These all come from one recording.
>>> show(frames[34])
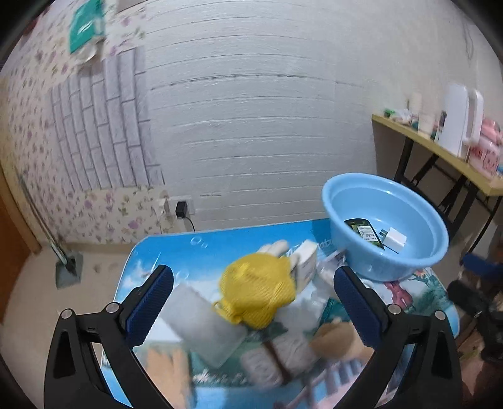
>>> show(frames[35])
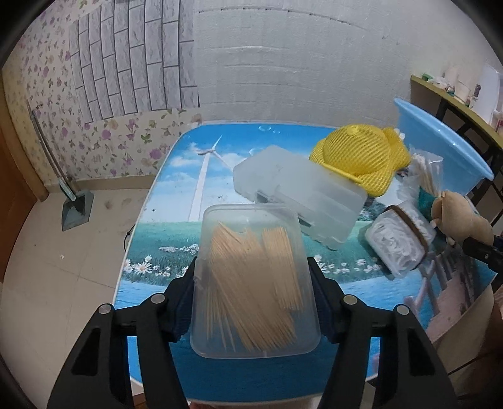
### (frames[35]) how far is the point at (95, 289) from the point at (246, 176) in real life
About 0.917 meters.

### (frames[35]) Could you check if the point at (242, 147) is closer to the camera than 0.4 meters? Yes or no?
Yes.

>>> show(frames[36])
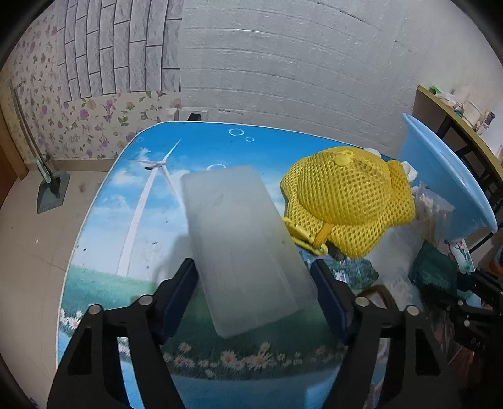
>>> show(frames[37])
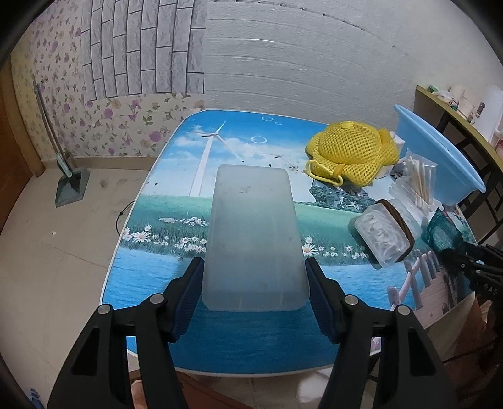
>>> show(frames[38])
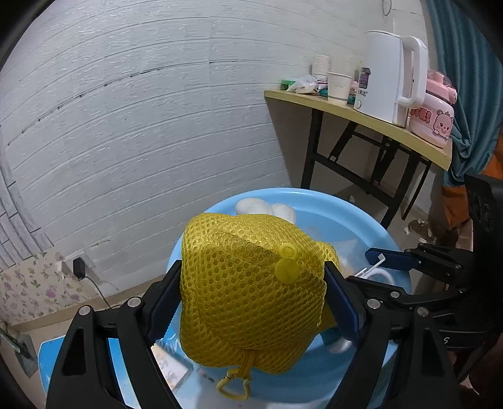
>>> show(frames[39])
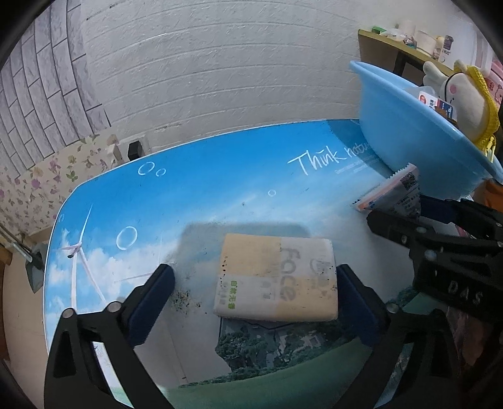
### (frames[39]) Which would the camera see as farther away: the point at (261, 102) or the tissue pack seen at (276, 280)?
The point at (261, 102).

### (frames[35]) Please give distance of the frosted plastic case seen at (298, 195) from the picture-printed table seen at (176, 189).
About 0.127 meters.

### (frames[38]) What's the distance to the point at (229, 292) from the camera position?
About 0.081 meters.

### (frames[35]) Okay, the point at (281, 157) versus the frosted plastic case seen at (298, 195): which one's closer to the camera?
The frosted plastic case seen at (298, 195).

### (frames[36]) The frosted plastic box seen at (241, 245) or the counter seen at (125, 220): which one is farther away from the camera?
The counter.

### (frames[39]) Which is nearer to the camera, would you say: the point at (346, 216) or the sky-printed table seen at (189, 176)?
The point at (346, 216).

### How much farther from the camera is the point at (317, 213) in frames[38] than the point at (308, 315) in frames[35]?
0.183 meters.

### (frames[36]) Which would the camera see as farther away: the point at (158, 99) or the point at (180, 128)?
The point at (158, 99).

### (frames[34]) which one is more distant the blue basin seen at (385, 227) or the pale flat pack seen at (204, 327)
The blue basin.

